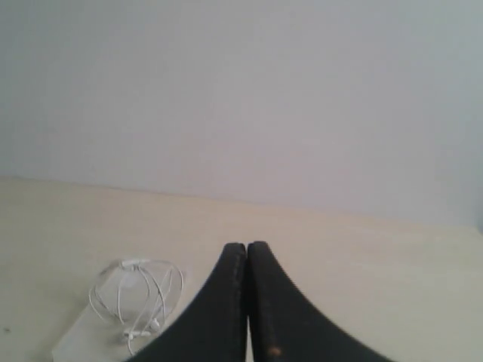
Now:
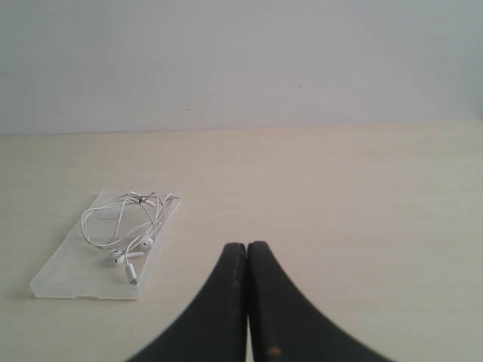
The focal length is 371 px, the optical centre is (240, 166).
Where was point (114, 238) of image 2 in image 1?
[124, 313]
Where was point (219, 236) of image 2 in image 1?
hidden
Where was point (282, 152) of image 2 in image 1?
[284, 236]
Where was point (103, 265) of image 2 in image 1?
[113, 343]
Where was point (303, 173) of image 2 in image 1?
[301, 263]
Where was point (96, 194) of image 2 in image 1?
[112, 261]
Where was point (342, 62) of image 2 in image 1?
[348, 160]
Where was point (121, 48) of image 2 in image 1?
[153, 122]
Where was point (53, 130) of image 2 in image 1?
[78, 181]
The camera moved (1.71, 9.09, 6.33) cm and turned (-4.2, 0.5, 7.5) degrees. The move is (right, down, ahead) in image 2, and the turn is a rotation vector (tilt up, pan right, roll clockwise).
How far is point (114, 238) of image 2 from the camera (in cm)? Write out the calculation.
Match in image 1: (124, 313)
Lens distortion: small
With the camera's turn undone = (124, 313) rotated by (4.2, -0.5, -7.5) degrees = (142, 296)
Shift in y = 296 - 238 = 58 px
Pixels from centre = 296 - 166 = 130 px
Depth = (focal length × move down - pixels from centre × move ahead) / shift = (371 × 9.09 - 130 × 6.33) / 58 = (3372.39 - 822.9) / 58 = 2549.49 / 58 = 44.0 cm
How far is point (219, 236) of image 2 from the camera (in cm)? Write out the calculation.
Match in image 1: hidden, so can't triangulate
Estimated depth ≈ 43.9 cm
